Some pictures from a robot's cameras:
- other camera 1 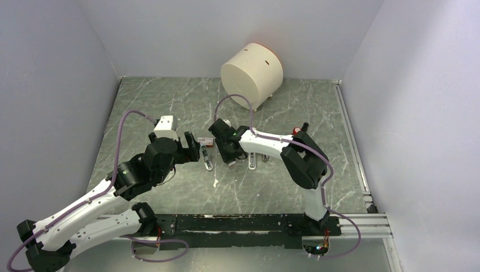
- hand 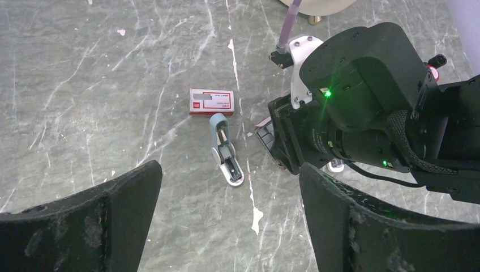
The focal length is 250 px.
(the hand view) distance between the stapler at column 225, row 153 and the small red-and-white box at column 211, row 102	8.2cm.
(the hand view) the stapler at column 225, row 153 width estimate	3.3cm.
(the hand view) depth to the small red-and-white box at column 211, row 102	37.6cm.
